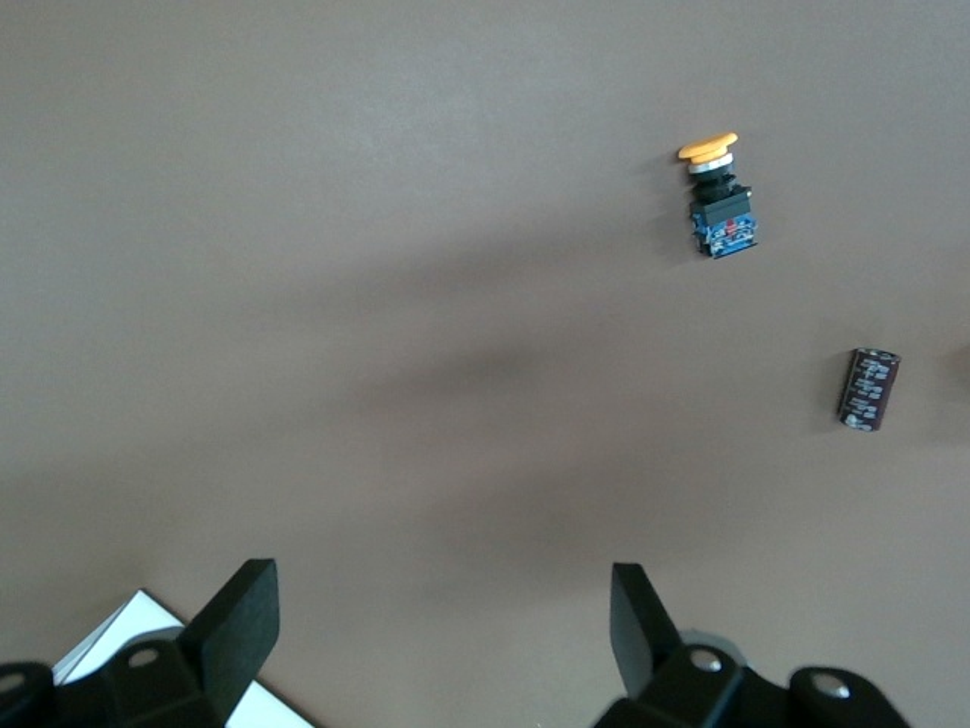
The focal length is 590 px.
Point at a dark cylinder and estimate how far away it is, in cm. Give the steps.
Location: (870, 389)
Endpoints: (855, 429), (877, 349)
Apparent size = sqrt((877 - 855)^2 + (429 - 349)^2) = 83 px
Physical size ≈ 6.6 cm
Depth = focal length * physical size / apparent size = 590 * 6.6 / 83 = 46.9 cm
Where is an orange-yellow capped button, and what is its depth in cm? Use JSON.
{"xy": [717, 197], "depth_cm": 40.8}
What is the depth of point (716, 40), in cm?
39.9
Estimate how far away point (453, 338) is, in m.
0.457
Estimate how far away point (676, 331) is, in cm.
46.2
